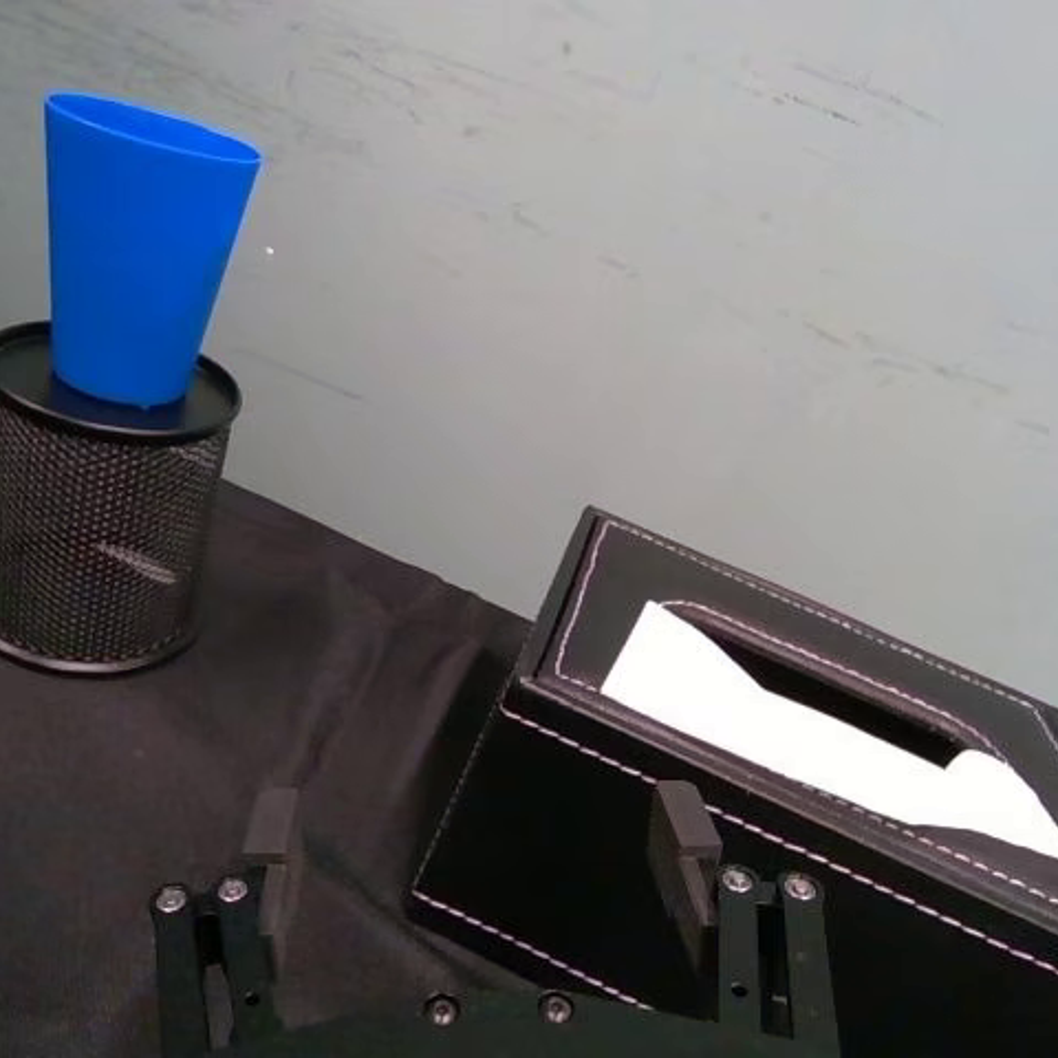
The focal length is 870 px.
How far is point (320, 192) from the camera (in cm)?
67.7
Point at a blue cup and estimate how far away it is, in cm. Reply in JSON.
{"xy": [146, 186], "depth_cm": 23.6}
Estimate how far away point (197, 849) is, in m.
0.26
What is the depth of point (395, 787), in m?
0.30
